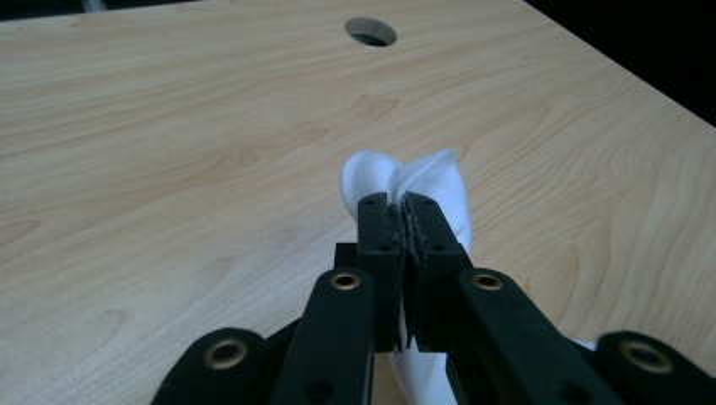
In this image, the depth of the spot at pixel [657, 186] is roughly 28.9 cm.
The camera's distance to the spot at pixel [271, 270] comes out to 18.4 cm.
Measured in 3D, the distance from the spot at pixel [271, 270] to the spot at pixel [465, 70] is 25.8 cm.
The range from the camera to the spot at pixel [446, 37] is 36.3 cm.
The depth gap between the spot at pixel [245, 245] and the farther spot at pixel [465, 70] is 14.5 cm.
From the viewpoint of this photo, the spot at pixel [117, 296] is 16.1 cm away.
